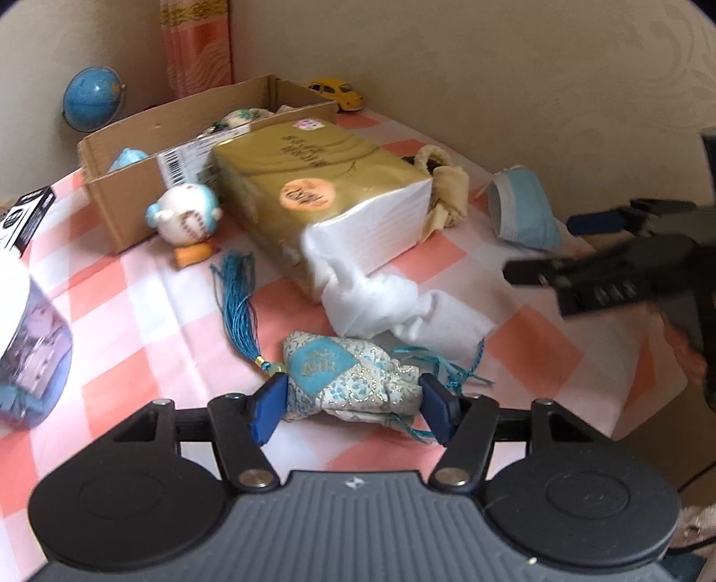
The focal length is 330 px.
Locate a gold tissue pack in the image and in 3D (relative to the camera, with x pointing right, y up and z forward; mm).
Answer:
[322, 188], at (-18, 61, 175)

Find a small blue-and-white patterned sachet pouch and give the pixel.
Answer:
(339, 375)

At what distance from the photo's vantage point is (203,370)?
0.169 m

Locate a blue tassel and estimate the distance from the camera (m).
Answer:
(240, 304), 0.192 m

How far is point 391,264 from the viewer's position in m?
0.227

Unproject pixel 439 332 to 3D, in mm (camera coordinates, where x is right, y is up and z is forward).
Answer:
(43, -16, 166)

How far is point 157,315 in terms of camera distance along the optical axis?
0.189 metres

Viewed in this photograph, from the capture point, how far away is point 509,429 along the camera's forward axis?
0.302ft

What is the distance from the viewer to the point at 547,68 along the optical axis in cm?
22.1

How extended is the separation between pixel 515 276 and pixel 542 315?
4.0cm

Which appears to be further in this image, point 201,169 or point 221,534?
point 201,169

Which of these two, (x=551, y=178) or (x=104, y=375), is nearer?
(x=104, y=375)

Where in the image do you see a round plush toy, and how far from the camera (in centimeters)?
[186,215], 19.3 centimeters

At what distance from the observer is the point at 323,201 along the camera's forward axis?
0.555 ft

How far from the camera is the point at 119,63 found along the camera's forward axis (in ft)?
2.246

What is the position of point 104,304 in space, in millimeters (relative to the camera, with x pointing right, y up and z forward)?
(-179, -2, 190)

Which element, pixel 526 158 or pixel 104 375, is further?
pixel 526 158

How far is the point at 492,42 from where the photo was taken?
0.810 ft

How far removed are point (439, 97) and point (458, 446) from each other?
15.41 inches

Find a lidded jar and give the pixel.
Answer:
(27, 322)

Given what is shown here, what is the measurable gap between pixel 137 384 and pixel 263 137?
188 millimetres

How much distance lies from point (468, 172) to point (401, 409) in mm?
282

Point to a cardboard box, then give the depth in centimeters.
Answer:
(134, 188), 19.2 centimeters
